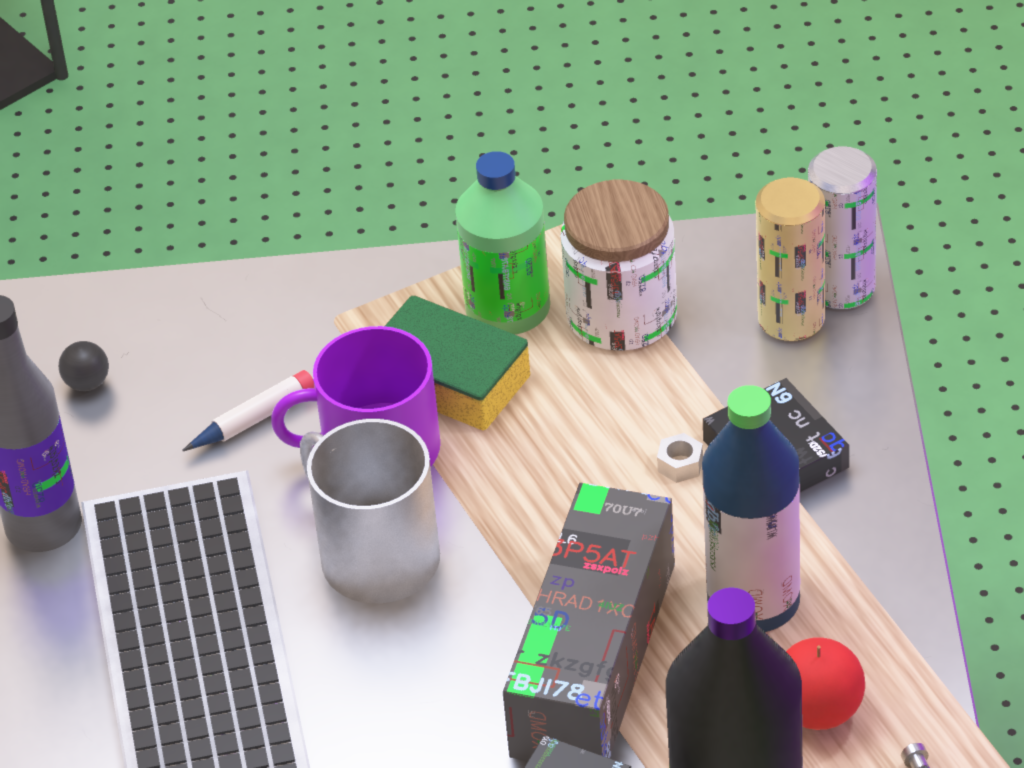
sensor-to-keyboard near (193, 628) distance - 2.70 metres
distance camera to point (380, 377) - 2.85 metres
the ball near (83, 366) camera depth - 2.88 metres
the sponge near (466, 360) distance to camera - 2.84 metres
est. distance the ball near (83, 366) to the sponge near (466, 360) - 0.30 metres
distant one of point (1005, 149), point (30, 426) - point (1005, 149)
